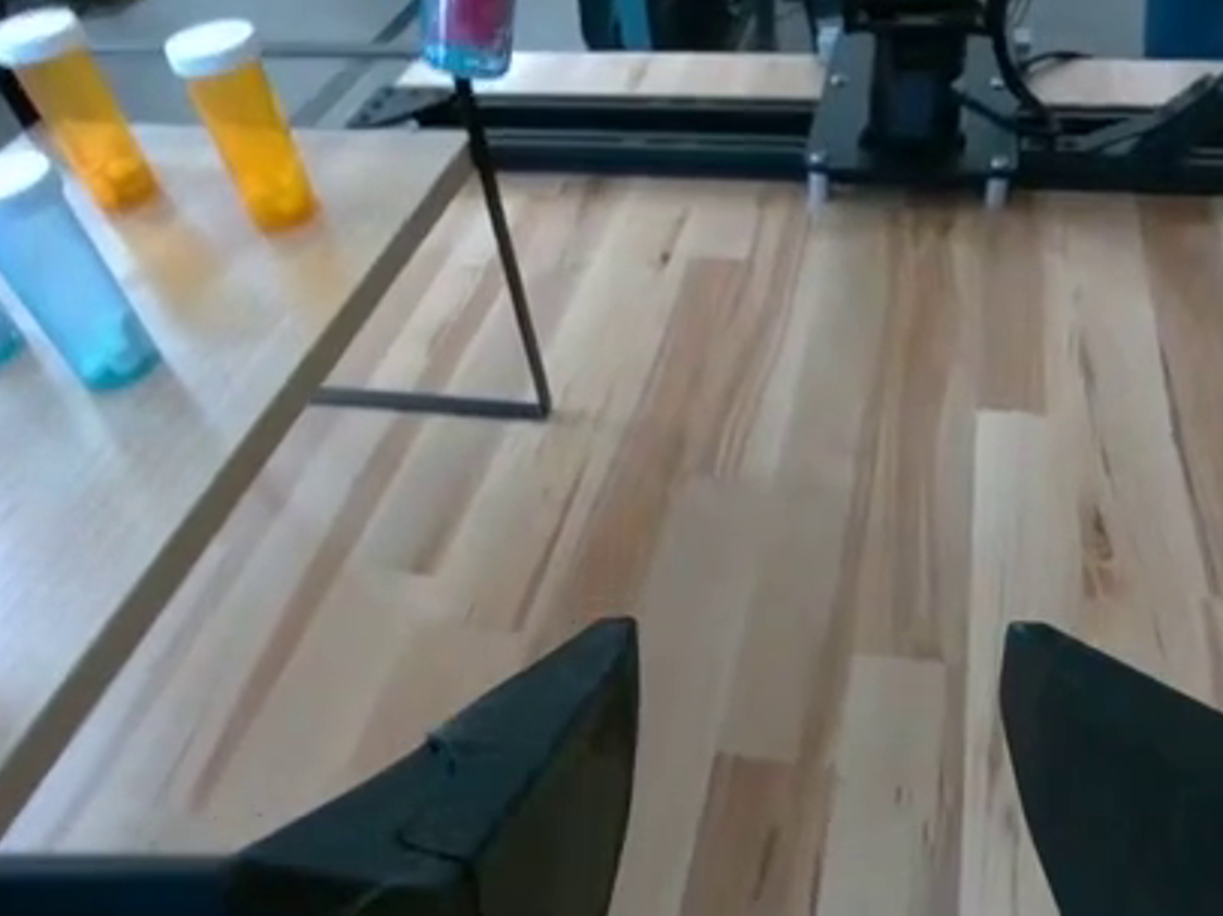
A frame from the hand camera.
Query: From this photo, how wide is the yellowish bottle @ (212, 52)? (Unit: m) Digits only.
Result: 0.024
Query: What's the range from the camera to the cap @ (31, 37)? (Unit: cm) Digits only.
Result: 31.3
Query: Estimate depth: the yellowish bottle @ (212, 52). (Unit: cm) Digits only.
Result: 29.7
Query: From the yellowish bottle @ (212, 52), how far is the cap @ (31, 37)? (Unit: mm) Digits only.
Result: 70
